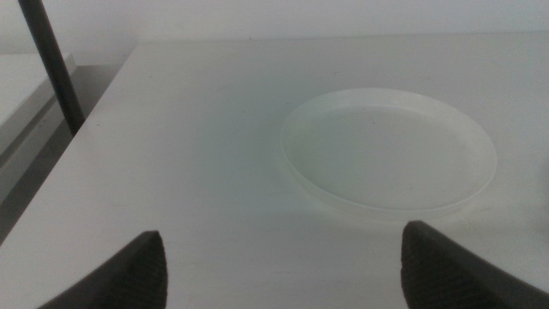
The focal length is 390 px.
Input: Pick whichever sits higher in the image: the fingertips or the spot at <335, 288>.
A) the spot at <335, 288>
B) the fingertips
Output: B) the fingertips
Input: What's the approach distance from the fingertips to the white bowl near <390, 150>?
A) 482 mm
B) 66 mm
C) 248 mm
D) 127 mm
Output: C) 248 mm
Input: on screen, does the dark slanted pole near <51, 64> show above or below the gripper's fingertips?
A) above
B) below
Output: A) above
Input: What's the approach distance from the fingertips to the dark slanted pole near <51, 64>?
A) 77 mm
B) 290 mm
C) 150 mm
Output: B) 290 mm
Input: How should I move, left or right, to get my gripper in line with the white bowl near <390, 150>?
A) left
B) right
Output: B) right
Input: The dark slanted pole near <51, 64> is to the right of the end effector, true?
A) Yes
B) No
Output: B) No
